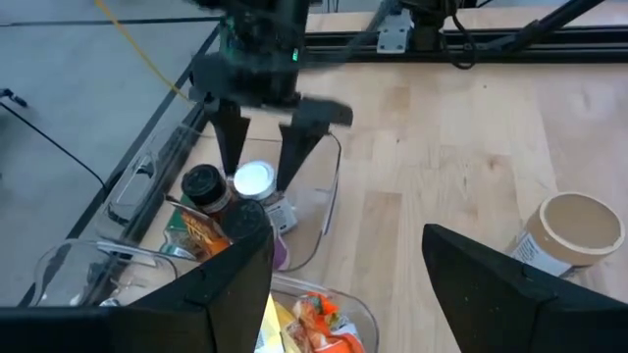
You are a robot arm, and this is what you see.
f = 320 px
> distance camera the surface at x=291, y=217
39.6 centimeters
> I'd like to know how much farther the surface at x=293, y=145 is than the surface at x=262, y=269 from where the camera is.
21.6 centimeters
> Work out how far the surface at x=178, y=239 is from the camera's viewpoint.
38.5 centimeters
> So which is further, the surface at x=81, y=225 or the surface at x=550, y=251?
The surface at x=81, y=225
